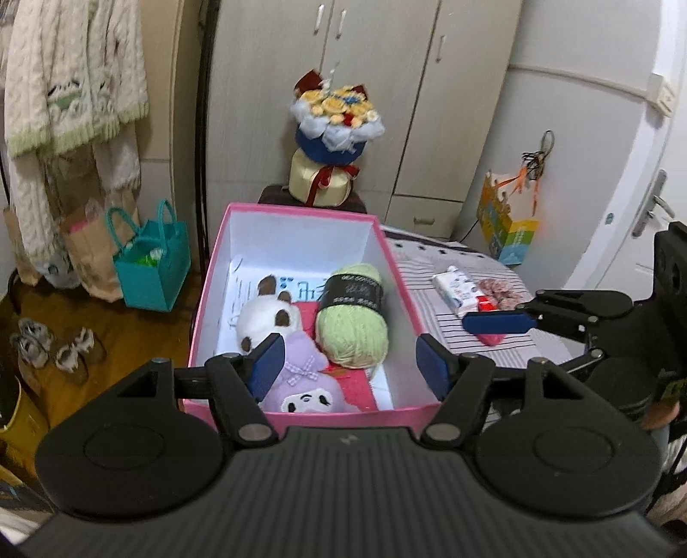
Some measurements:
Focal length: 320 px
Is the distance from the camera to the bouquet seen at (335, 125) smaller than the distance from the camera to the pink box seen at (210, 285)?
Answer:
No.
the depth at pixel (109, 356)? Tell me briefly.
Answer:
The range from the camera to pixel (109, 356) is 94.5 centimeters.
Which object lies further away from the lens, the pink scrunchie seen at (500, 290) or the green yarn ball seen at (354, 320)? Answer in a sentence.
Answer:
In terms of distance to the camera, between the pink scrunchie seen at (500, 290) and the green yarn ball seen at (354, 320) the larger belongs to the pink scrunchie.
